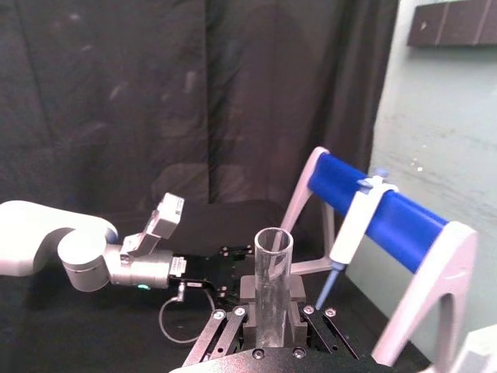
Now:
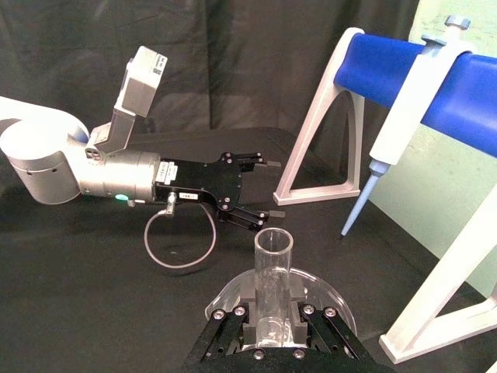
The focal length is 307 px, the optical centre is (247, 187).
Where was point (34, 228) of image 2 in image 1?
[65, 306]
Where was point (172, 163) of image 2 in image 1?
[181, 258]
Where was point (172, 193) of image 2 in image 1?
[182, 283]
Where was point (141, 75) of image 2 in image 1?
[168, 216]
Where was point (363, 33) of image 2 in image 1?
[327, 152]
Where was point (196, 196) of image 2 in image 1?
[200, 285]
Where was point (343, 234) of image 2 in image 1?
hidden
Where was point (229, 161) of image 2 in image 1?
[225, 254]
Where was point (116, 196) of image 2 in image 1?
[139, 285]
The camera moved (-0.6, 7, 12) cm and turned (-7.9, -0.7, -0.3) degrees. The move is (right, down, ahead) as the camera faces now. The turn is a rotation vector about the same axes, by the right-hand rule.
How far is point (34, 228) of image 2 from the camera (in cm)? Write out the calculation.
In image 1: (65, 306)
Lens distortion: small
Without the rotation = (65, 306) rotated by (7.9, 0.7, 0.3) degrees = (77, 258)
Disparity in x = 77 - 34 = 43 px
Pixels from centre = 77 - 247 = -170 px
Depth = (focal length * move right - pixels from centre * move ahead) / disparity = (307 * (-0.6) - (-170) * 12) / 43 = (-184.2 - (-2040)) / 43 = 1855.8 / 43 = 43.2 cm
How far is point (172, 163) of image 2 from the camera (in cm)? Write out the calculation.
In image 1: (181, 258)
Lens distortion: small
Without the rotation = (181, 258) rotated by (7.9, 0.7, 0.3) degrees = (186, 214)
Disparity in y = 214 - 163 = 51 px
Pixels from centre = 214 - 187 = 27 px
Depth = (focal length * move down - pixels from centre * move ahead) / disparity = (307 * 7 - 27 * 12) / 51 = (2149 - 324) / 51 = 1825 / 51 = 35.8 cm
